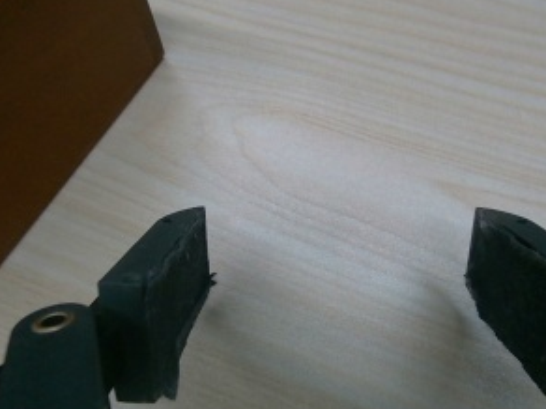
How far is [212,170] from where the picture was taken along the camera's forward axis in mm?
131

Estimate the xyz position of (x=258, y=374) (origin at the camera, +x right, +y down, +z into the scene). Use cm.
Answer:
(-0.3, 4.2, 10.1)

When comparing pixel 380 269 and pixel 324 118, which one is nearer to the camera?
pixel 380 269

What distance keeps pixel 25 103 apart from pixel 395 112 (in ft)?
0.363

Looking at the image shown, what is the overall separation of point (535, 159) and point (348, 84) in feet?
0.223

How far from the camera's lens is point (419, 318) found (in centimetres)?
10.5

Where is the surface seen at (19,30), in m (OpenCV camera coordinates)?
(-0.060, -0.041, 0.100)

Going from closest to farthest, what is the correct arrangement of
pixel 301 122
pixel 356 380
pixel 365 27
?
pixel 356 380, pixel 301 122, pixel 365 27

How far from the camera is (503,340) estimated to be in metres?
0.078

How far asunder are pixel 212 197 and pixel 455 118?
0.087 metres

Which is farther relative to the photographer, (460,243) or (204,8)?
(204,8)

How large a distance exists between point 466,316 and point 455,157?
52 millimetres

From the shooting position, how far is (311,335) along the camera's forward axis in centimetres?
10.5

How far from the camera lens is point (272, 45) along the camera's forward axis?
0.158 metres

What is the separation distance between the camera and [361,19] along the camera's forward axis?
0.535 ft

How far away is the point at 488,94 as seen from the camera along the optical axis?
14.1cm

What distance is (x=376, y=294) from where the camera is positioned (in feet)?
0.357

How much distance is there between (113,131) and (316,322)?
9.2cm

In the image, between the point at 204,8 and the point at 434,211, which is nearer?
the point at 434,211

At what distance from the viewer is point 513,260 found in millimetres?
74

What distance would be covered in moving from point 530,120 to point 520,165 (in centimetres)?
2.0

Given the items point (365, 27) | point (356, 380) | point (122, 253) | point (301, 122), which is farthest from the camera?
point (365, 27)

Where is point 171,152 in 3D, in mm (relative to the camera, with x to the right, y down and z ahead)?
(-33, -17, 135)
